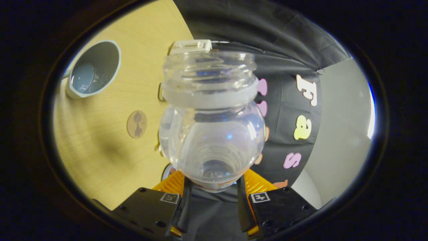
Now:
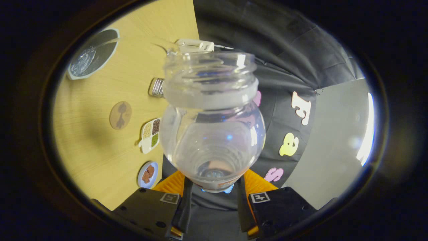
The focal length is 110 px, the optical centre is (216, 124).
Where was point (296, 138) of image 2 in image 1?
[308, 120]
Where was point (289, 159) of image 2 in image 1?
[305, 143]
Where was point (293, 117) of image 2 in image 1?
[301, 99]
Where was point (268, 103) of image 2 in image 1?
[274, 89]
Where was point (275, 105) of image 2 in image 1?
[282, 90]
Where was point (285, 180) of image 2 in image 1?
[304, 165]
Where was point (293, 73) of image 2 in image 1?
[292, 57]
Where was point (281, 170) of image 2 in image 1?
[298, 154]
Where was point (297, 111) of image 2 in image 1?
[304, 93]
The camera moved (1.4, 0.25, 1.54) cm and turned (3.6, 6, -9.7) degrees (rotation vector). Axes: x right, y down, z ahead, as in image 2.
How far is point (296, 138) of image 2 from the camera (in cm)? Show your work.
Same point in image 1: (308, 120)
Lens distortion: too large to triangulate
Depth ~ 79.0 cm
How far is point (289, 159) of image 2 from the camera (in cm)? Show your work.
Same point in image 1: (305, 143)
Lens distortion: too large to triangulate
Depth ~ 78.3 cm
